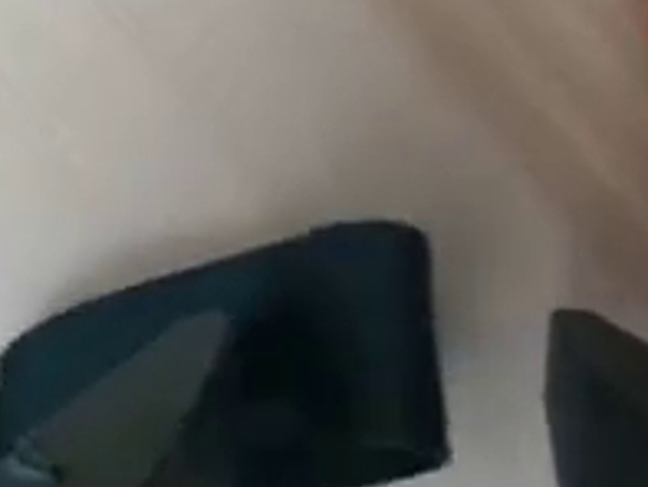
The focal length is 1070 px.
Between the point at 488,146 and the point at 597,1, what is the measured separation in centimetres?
1.8

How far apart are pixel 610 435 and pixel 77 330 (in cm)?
6.2

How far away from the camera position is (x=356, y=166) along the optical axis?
0.377 ft

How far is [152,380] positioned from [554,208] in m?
0.05

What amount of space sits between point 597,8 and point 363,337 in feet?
0.13

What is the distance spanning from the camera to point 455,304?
119 mm

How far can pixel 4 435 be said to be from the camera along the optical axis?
0.13 m

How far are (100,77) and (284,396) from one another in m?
0.04

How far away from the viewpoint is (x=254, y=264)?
0.377 ft

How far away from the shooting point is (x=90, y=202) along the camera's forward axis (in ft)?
0.41

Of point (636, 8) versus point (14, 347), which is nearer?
point (636, 8)

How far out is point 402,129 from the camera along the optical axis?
0.369 ft

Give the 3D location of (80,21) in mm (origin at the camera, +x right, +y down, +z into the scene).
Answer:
(-27, -24, 115)

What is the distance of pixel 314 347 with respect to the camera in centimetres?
11.3

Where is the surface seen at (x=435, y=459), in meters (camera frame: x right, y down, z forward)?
(0.012, 0.023, 0.115)

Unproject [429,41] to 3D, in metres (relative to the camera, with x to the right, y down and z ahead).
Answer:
(0.011, -0.021, 0.108)

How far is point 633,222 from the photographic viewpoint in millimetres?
111

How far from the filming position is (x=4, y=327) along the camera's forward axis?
0.435 feet

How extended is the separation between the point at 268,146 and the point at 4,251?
0.120 feet
